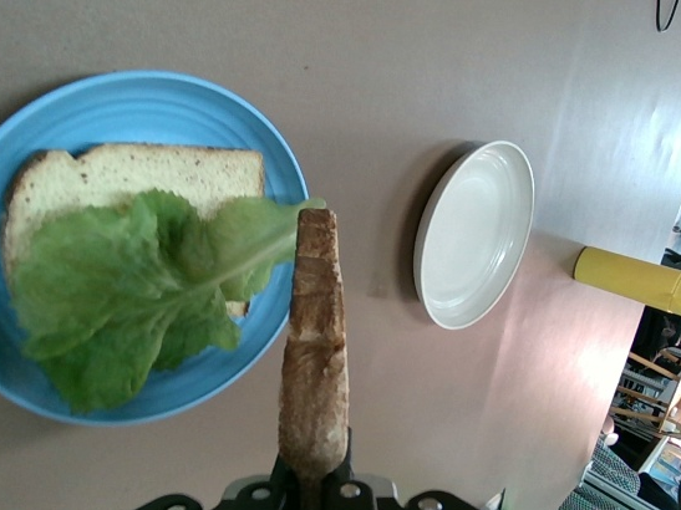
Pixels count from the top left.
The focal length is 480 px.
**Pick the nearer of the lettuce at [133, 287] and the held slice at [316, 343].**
The held slice

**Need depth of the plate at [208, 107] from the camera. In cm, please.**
27.0 cm

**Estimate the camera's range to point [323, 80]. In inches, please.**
13.1 in

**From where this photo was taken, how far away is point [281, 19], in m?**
0.300 m

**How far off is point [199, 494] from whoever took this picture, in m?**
0.362 m

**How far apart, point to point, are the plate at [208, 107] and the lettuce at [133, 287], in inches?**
4.2 in

